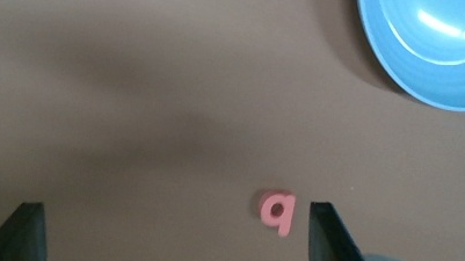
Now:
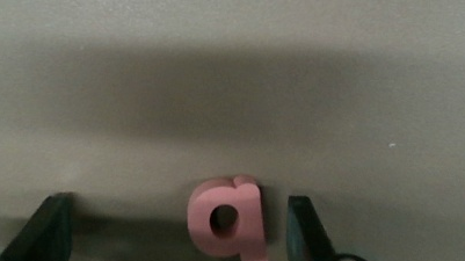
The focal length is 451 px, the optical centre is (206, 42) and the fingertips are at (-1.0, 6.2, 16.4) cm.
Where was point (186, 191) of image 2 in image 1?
[259, 193]
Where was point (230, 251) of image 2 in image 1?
[275, 224]
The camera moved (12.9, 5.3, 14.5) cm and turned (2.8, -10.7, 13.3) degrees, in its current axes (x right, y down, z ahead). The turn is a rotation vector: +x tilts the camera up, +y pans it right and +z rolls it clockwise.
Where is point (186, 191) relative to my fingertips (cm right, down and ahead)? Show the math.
Same point in image 1: (259, 193)
Lens distortion: small
Corrected for the turn = (259, 193) rotated by (-2.8, 10.7, -13.3) degrees = (387, 198)
Shift in x = 387 - 186 = 201 px
Pixels from centre = 387 - 206 = 181 px
Depth = (focal length * move right - pixels from centre * move ahead) / shift = (451 * 12.9 - 181 * 14.5) / 201 = (5817.9 - 2624.5) / 201 = 3193.4 / 201 = 15.9 cm
Right of the camera = (x - centre x) * depth / focal length = (186 - 206) * 15.9 / 451 = -0.7 cm
Down from the camera = (y - centre y) * depth / focal length = (191 - 42) * 15.9 / 451 = 5.3 cm
From the fingertips = (right, down, depth) - fingertips = (-0.7, 5.3, 15.9) - (-1.0, 6.2, 16.4) = (0.3, -0.9, -0.5) cm
Between the fingers? yes
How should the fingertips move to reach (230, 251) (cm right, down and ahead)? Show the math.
Same point in image 1: (275, 224)
Lens distortion: small
Corrected for the turn = (275, 224) rotated by (-2.8, 10.7, -13.3) degrees = (414, 229)
Shift in x = 414 - 230 = 184 px
Pixels from centre = 414 - 206 = 208 px
Depth = (focal length * move right - pixels from centre * move ahead) / shift = (451 * 12.9 - 208 * 14.5) / 184 = (5817.9 - 3016) / 184 = 2801.9 / 184 = 15.2 cm
Right of the camera = (x - centre x) * depth / focal length = (230 - 206) * 15.2 / 451 = 0.8 cm
Down from the camera = (y - centre y) * depth / focal length = (251 - 42) * 15.2 / 451 = 7.0 cm
From the fingertips = (right, down, depth) - fingertips = (0.8, 7.0, 15.2) - (-1.0, 6.2, 16.4) = (1.8, 0.8, -1.2) cm
Between the fingers? yes
